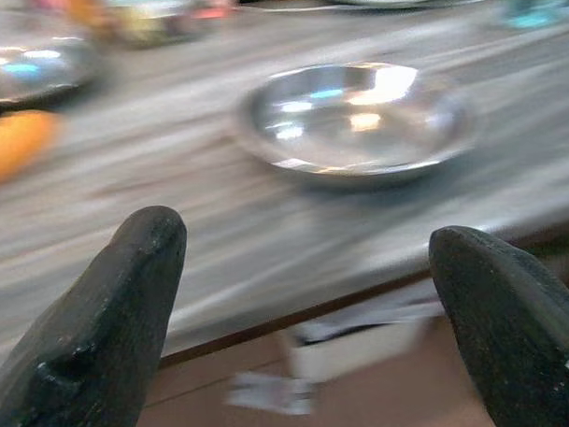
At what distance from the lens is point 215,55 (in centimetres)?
40.0

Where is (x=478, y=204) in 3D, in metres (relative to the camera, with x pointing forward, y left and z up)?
(0.207, -0.106, 0.005)

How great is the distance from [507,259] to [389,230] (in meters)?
0.122

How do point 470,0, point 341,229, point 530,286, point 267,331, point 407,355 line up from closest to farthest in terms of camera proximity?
point 530,286 → point 267,331 → point 341,229 → point 470,0 → point 407,355

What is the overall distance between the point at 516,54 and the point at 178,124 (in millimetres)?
325

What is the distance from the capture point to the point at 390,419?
0.810m

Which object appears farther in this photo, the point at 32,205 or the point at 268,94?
the point at 268,94

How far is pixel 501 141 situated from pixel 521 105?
6.1 cm

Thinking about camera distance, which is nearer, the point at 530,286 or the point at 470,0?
the point at 530,286

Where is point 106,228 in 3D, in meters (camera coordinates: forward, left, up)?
(0.208, 0.098, -0.008)

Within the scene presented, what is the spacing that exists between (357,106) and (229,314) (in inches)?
7.23

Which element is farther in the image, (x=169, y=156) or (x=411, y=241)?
(x=169, y=156)

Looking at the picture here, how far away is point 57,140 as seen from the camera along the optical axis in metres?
0.280

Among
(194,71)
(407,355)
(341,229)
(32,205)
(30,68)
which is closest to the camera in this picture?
(341,229)

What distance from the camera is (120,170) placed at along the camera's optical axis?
0.248m

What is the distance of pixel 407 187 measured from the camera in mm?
219

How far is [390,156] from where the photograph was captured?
0.237 metres

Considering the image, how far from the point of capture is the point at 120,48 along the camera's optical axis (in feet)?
1.411

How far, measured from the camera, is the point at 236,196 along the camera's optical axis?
0.727 ft

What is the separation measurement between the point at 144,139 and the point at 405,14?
0.383 metres

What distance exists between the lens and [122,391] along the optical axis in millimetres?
66

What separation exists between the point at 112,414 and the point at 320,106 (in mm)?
249

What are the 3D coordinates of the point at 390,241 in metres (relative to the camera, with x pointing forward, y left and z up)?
(0.191, -0.053, -0.014)
